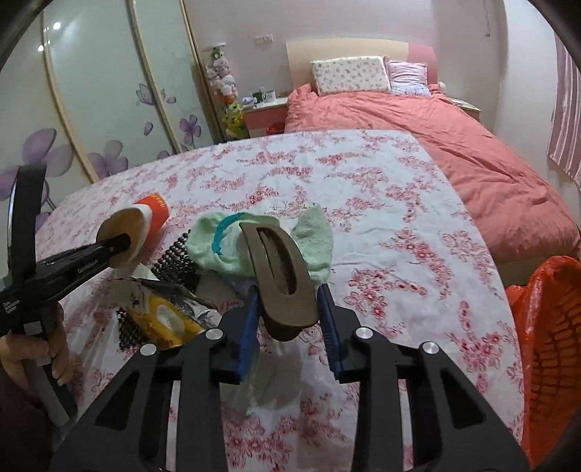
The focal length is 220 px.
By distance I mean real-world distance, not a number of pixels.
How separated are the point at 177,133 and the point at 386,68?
188.6 centimetres

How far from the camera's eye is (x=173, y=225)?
242mm

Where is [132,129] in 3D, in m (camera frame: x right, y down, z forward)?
(-0.988, -0.667, 1.018)

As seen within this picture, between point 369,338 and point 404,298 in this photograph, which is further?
point 404,298

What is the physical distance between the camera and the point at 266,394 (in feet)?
0.364

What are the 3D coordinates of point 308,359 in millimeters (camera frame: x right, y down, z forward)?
(11, 77, 124)

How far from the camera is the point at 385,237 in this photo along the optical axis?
0.593ft

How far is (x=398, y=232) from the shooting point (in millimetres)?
182

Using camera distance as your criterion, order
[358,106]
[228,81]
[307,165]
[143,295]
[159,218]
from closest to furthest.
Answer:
1. [143,295]
2. [159,218]
3. [307,165]
4. [358,106]
5. [228,81]

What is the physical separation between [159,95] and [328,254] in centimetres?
172.3

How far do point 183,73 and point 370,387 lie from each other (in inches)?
87.72

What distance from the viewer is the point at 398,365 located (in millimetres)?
62

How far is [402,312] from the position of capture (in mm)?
134

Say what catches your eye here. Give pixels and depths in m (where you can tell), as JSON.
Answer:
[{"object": "flat brown oval shoe insole", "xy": [279, 268], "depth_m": 0.132}, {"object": "orange plastic bin", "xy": [552, 348]}]

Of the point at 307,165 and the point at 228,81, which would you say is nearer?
the point at 307,165

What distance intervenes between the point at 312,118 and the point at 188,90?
124.9 centimetres

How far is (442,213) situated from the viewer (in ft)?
0.619

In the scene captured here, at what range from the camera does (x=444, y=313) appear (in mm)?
124
